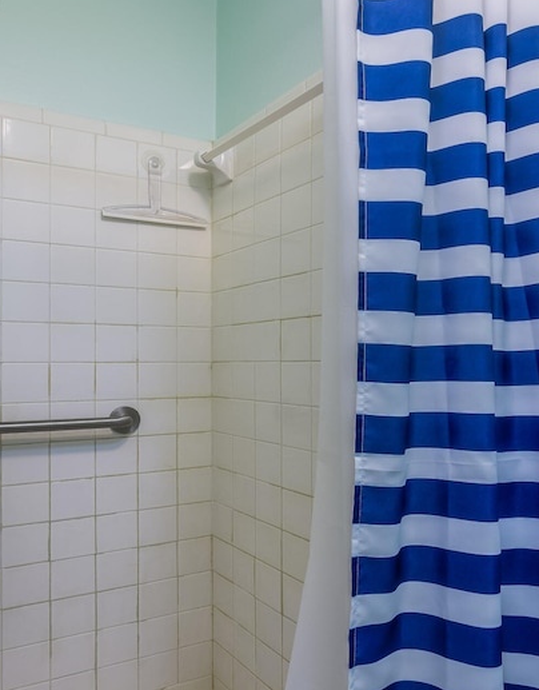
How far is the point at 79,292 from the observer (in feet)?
4.61

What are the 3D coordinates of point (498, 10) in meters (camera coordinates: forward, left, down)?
(0.81, -0.33, -0.48)

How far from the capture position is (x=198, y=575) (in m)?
1.58

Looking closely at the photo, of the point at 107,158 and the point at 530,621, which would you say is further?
the point at 107,158

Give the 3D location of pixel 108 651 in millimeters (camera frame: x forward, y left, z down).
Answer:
(1418, 448, 847)

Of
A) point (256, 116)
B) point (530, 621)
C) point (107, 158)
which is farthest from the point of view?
point (107, 158)

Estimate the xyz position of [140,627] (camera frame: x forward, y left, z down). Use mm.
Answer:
(1472, 371, 805)

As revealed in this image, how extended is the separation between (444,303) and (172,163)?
1.07 meters

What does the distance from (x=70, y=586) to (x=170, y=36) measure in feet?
5.28

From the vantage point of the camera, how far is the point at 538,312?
795mm

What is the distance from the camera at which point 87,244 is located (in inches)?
56.0

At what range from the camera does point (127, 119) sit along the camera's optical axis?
150 cm

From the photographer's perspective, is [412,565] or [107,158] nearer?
[412,565]

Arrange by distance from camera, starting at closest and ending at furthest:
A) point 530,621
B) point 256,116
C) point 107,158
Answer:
point 530,621 → point 256,116 → point 107,158

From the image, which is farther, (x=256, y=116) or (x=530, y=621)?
(x=256, y=116)

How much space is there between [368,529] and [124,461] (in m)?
0.91

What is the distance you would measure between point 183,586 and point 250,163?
4.09 ft

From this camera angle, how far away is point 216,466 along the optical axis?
1.60 m

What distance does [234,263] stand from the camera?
154cm

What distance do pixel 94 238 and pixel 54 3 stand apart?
642 millimetres

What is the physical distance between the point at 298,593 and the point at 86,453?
66 centimetres

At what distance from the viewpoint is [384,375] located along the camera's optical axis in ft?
2.46

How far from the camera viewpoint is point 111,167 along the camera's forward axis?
1.47m
